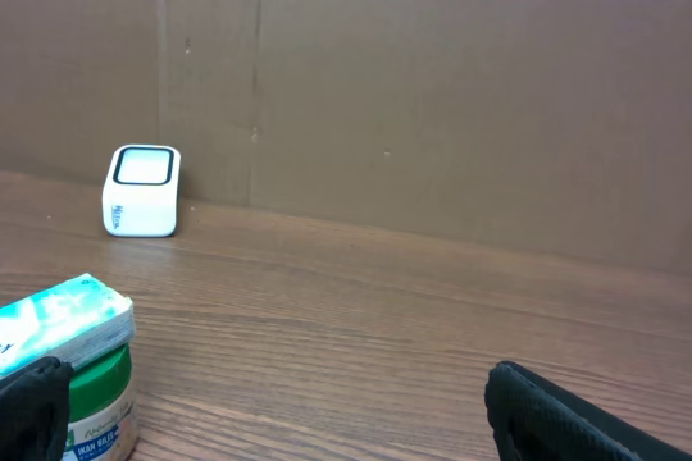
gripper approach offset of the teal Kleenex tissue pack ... 10.2cm
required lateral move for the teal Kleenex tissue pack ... left
